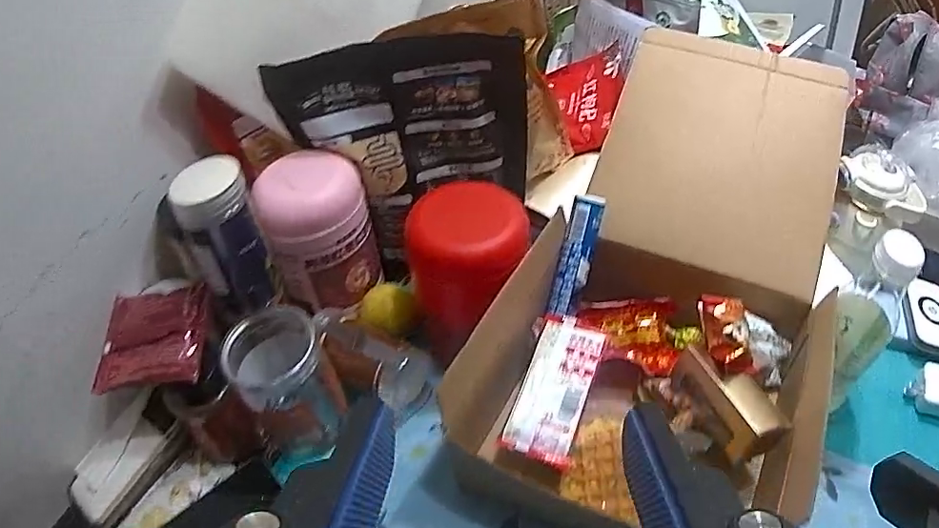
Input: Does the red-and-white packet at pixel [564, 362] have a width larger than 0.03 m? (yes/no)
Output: Yes.
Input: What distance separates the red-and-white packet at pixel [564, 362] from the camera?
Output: That's 0.468 m.
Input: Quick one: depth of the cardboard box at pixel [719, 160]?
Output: 0.519 m from the camera.
